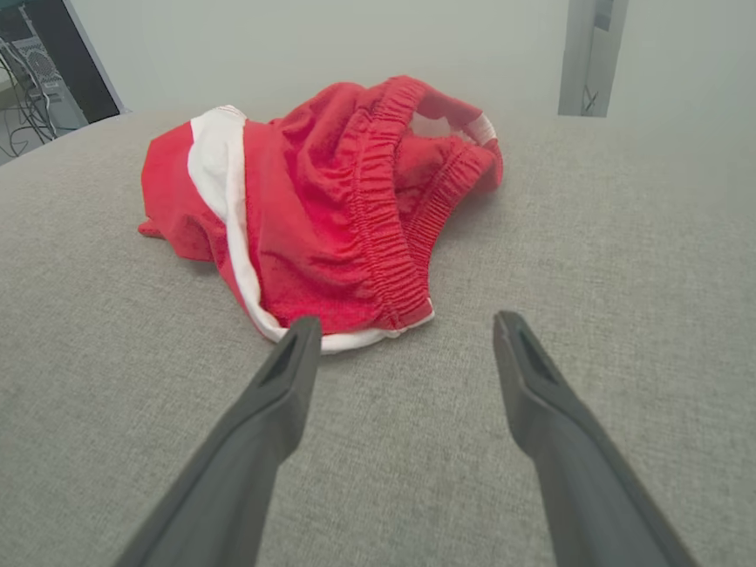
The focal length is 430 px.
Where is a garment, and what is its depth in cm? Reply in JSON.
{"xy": [307, 199], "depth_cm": 18.1}
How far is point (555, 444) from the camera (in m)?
0.072
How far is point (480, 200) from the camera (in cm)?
25.5
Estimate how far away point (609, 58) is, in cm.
57.4
